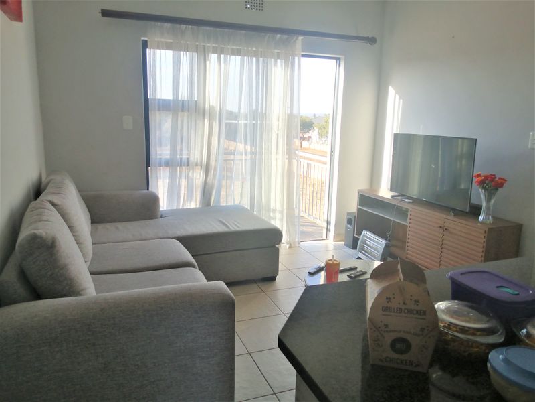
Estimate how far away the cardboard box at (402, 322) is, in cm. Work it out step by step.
Edge pixels: (400, 258), (403, 368)
Real size ~ 23.9 cm
Size in the image = sqrt((403 - 400)**2 + (368 - 258)**2) = 110 px
Focal length ~ 400 px
Distance = focal length * real size / size in the image = 400 * 23.9 / 110 = 86.9 cm
